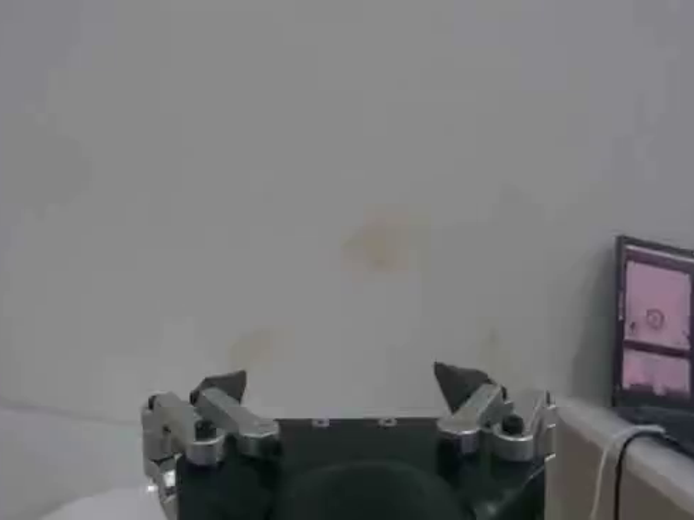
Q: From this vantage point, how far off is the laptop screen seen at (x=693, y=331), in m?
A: The laptop screen seen at (x=693, y=331) sits about 0.675 m away.
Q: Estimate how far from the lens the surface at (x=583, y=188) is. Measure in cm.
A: Its depth is about 68.3 cm.
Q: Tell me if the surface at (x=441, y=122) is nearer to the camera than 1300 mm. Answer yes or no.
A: yes
